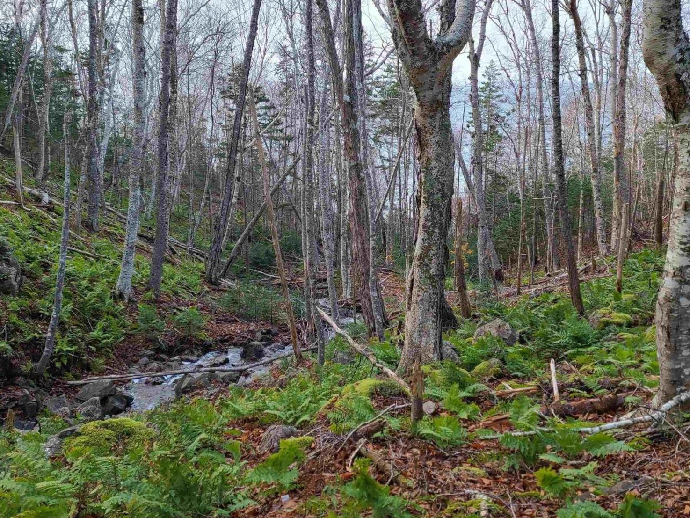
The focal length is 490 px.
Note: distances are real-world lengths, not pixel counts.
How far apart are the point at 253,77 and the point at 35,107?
9.15 meters

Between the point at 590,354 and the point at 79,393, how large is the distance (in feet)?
21.7

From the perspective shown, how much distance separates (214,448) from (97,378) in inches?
177

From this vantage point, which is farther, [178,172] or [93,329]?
[178,172]

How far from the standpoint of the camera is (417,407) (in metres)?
3.37

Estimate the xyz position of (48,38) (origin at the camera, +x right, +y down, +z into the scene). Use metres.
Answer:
(-8.60, -6.46, 14.78)

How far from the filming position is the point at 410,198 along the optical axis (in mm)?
25984

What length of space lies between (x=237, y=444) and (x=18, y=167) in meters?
10.9

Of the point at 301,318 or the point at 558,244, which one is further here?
the point at 558,244

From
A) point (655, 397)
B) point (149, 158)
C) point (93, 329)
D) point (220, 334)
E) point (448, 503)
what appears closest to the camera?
point (448, 503)

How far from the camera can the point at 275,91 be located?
2921 cm

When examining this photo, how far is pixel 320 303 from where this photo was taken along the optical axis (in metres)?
14.3

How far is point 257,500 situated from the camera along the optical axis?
118 inches

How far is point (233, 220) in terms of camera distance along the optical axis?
21443mm

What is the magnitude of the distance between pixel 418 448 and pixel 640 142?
28.3 meters

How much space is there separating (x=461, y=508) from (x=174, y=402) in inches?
169

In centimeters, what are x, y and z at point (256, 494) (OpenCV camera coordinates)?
(-53, 142, 310)

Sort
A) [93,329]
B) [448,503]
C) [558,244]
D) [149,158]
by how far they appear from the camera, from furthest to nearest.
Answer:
[149,158] → [558,244] → [93,329] → [448,503]

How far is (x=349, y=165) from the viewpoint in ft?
24.7

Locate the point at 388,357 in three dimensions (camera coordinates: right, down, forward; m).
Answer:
(0.54, 1.20, 6.06)

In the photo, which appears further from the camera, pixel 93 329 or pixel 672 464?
pixel 93 329

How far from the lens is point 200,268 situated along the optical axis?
16164 mm

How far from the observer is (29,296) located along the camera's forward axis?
335 inches
